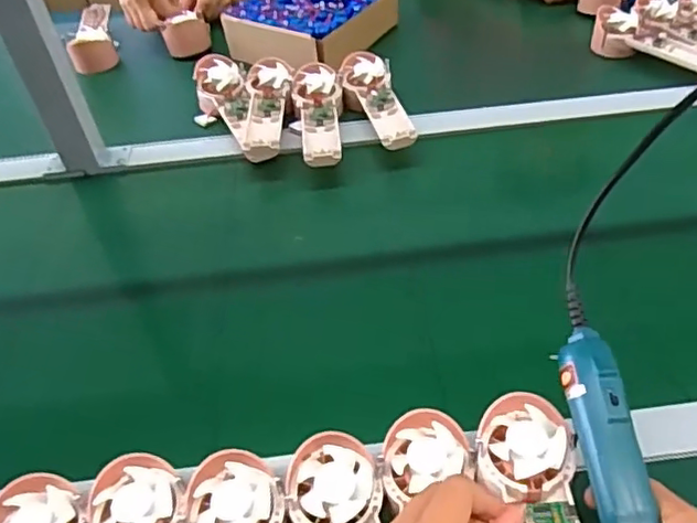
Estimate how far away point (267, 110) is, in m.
0.786
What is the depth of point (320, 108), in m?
0.766
